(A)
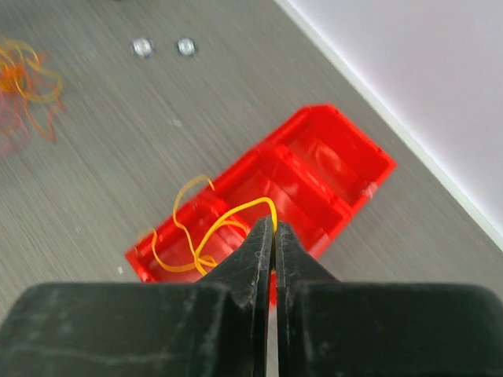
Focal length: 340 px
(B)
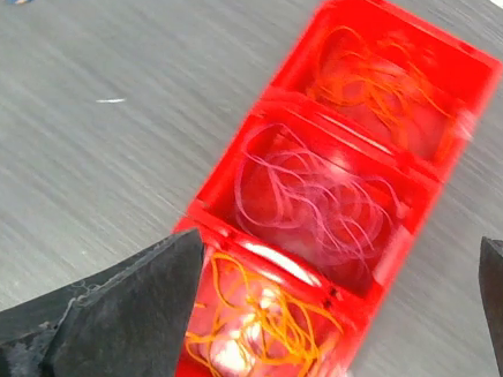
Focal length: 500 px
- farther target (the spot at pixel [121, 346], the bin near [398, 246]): bin near [398, 246]
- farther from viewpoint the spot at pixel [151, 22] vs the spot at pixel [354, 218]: spot at pixel [151, 22]
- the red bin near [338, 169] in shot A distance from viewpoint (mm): 566
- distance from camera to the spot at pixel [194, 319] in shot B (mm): 448
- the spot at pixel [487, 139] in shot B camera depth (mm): 455
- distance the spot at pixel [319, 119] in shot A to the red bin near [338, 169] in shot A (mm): 90
